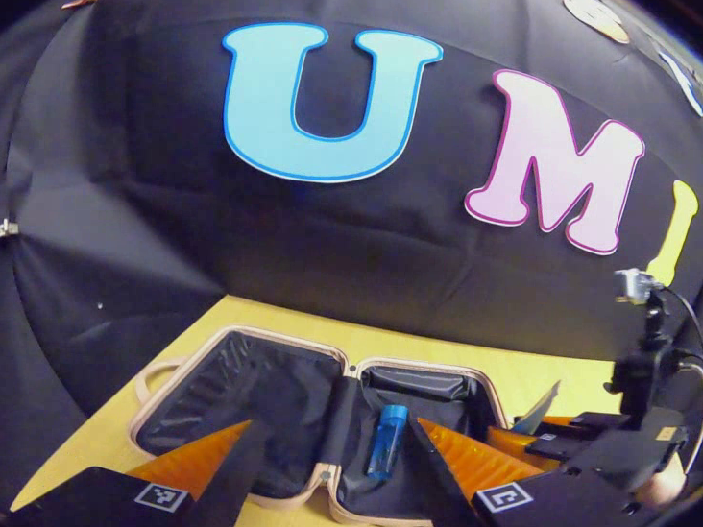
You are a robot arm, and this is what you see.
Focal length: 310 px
* **pixel (275, 437) range from camera (centimetres):** 31.1
* **viewer distance to pixel (342, 476) (centimetres):** 27.1
* **camera depth of pixel (566, 98) (centimetres):** 34.5
* **depth to pixel (115, 208) (centimetres):** 48.0
* **pixel (403, 391) depth from viewpoint (centimetres):** 43.0
* **pixel (509, 98) depth (centimetres):** 36.2
* **pixel (268, 353)–pixel (342, 476) distance (centimetres):** 25.2
